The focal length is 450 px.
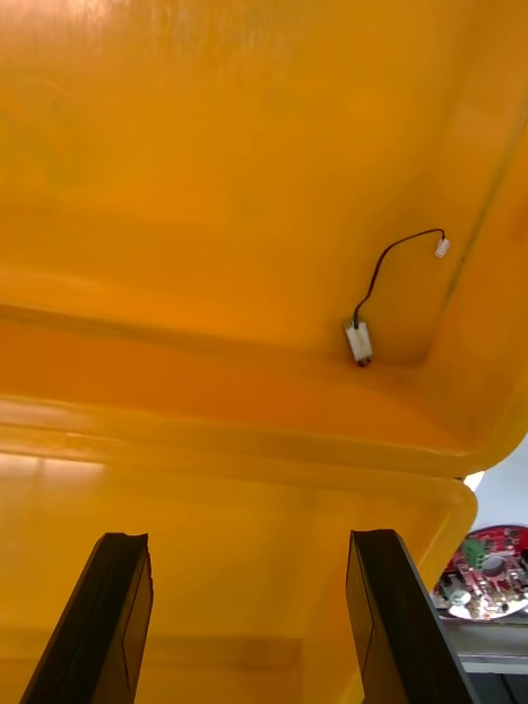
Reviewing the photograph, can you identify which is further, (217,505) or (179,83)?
(217,505)

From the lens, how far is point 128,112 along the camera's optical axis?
0.595 feet

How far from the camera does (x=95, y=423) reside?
177 mm

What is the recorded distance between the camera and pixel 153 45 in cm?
17.1

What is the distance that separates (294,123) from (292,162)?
1.6 cm

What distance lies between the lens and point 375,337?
0.806 ft

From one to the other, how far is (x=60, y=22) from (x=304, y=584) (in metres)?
0.366

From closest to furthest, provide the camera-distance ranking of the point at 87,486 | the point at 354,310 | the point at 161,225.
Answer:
the point at 161,225 → the point at 354,310 → the point at 87,486

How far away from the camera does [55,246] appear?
20.5 cm

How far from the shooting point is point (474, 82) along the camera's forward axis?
189 mm

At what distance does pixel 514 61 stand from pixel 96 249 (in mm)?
203

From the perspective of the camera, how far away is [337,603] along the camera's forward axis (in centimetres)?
32.5

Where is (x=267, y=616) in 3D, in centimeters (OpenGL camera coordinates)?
(0.3, -20.7, -35.3)

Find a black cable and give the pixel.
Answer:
(379,263)

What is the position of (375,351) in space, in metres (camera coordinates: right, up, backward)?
(0.062, 0.000, -0.249)

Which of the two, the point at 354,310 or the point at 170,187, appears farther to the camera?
the point at 354,310

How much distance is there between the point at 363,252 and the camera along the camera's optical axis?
222mm

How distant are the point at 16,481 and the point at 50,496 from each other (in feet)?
0.072
